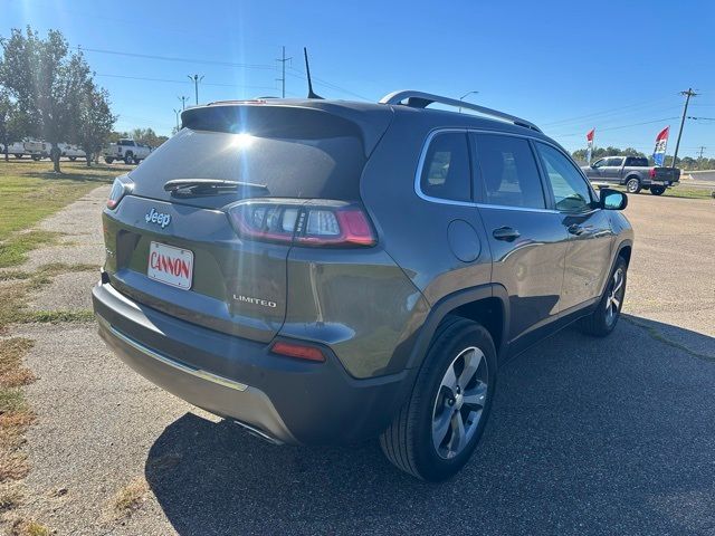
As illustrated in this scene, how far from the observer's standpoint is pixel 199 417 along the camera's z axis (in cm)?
318

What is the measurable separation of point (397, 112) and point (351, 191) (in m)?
0.59

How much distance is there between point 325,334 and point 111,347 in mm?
1362

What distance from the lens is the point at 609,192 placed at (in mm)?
4434

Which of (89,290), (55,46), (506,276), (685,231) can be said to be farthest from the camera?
(55,46)

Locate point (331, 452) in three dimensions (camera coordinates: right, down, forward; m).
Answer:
(-0.14, 1.02, 2.87)

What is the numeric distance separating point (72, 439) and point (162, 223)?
1.41 meters

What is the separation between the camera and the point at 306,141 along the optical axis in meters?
2.29

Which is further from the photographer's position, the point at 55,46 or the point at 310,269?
the point at 55,46

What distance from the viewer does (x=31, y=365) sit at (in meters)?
3.69

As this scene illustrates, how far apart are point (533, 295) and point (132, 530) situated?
254 centimetres

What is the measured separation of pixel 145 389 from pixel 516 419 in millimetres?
2465

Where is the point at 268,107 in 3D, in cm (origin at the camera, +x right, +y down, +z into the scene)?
(-42, -76, 247)

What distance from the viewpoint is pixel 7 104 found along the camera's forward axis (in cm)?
2800

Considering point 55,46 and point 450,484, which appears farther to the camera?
point 55,46

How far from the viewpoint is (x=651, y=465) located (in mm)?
2945

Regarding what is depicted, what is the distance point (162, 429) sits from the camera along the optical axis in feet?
9.91

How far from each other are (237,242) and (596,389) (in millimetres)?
3084

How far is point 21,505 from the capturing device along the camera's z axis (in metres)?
2.33

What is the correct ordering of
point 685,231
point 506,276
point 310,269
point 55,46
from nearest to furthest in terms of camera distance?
1. point 310,269
2. point 506,276
3. point 685,231
4. point 55,46

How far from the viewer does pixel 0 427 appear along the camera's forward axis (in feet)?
9.54

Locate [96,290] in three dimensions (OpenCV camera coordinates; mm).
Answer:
(-1434, 126, 2855)

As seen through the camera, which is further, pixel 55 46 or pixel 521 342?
pixel 55 46
